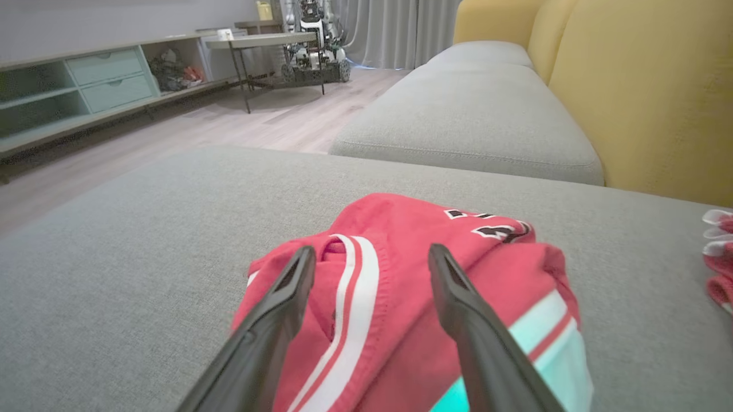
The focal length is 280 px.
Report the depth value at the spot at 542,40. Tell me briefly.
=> About 148.2 cm from the camera.
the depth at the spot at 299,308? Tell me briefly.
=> Maybe 8.7 cm.
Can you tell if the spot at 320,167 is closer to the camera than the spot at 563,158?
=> yes
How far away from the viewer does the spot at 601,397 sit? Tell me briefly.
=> 15.1 cm or so.
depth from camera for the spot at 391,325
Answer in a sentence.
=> It's about 11.4 cm away.
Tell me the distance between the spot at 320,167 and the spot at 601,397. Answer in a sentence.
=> I'd say 36.1 cm.
